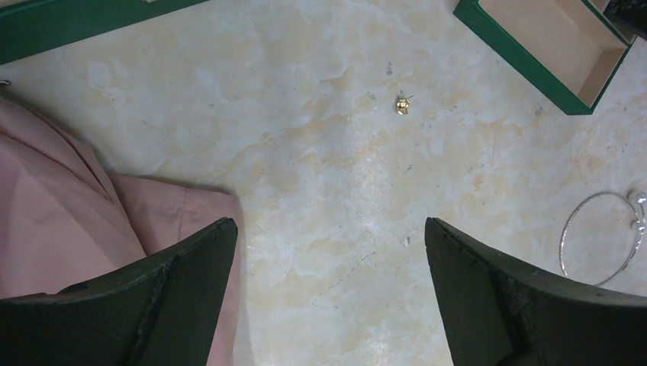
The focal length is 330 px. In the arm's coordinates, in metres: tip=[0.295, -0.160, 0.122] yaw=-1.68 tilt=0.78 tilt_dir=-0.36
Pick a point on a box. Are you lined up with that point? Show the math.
Box: pixel (555, 38)
Spot straight below the gripper: (294, 191)
Gap right in the image ≈ 0.233 m
Gap up in the image ≈ 0.130 m
Image right, in the arm's axes = (cos(yaw), sin(yaw)) = (cos(-1.68), sin(-1.68)) = (-0.109, -0.994)
Image up, in the arm's axes = (-sin(yaw), cos(yaw)) = (0.994, -0.109)
Move = gap right × image right + gap up × image up = 0.233 × (-0.109, -0.994) + 0.130 × (0.994, -0.109) = (0.104, -0.246) m
New position = tip + move = (0.295, -0.160) + (0.104, -0.246) = (0.399, -0.406) m
Length of the move = √(0.104² + (-0.246)²) = 0.267 m
Lined up (within 0.02 m)? 0.267 ≥ 0.02, so no
